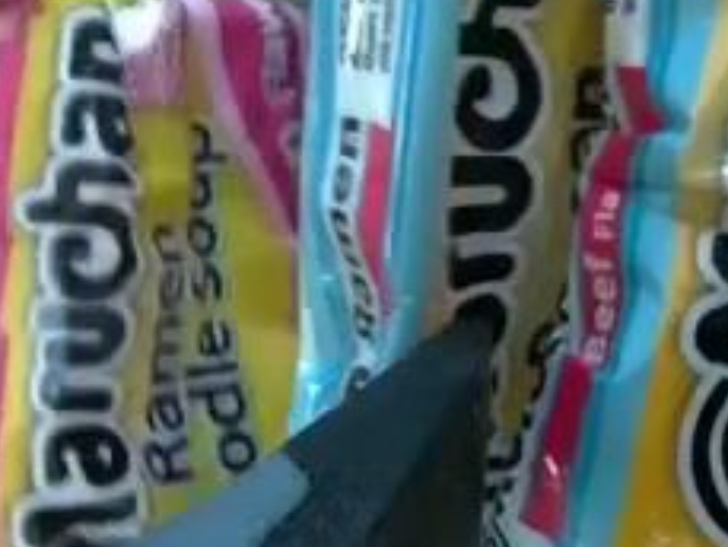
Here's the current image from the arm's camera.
Give me the depth of the surface at x=300, y=475. Measure in inches.
=> 2.9 inches
From the camera, how far is the surface at x=532, y=306 in inches?
=> 4.2 inches
Given the surface at x=710, y=275 and the surface at x=294, y=516, return the one closer to the camera.
=> the surface at x=294, y=516
Range to the surface at x=389, y=335 in inches?
=> 4.1 inches
Find the distance between the surface at x=710, y=275 and the surface at x=294, y=516. Measure in inches.
=> 1.8 inches
Estimate the distance between the camera and the surface at x=421, y=81. Measure in inches.
=> 3.7 inches
